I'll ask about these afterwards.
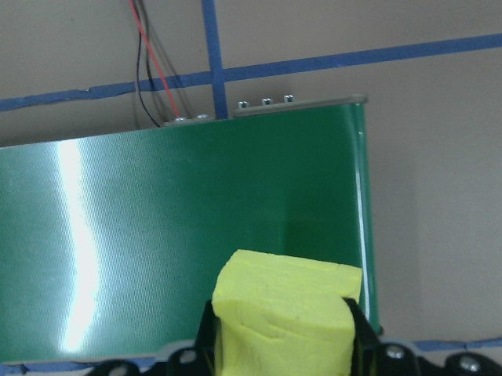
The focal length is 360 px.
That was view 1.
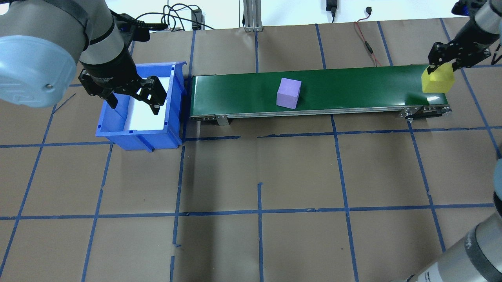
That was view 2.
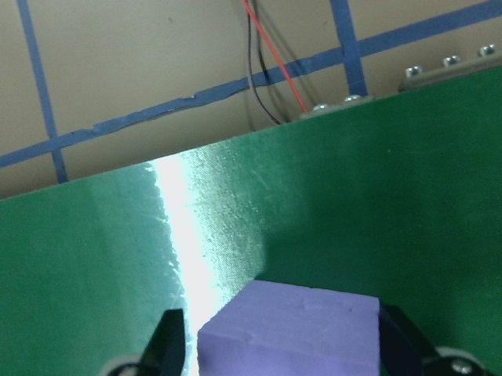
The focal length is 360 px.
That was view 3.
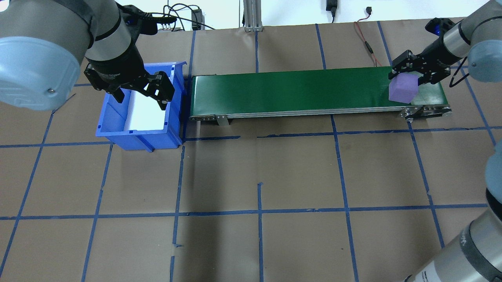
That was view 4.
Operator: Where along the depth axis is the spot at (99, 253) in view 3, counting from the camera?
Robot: 20.6 centimetres
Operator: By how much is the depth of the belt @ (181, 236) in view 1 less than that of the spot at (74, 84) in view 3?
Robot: 5.4 centimetres
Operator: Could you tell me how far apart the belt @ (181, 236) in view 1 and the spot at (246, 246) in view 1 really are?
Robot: 4.2 centimetres
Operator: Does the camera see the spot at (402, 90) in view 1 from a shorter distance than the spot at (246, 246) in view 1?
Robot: no
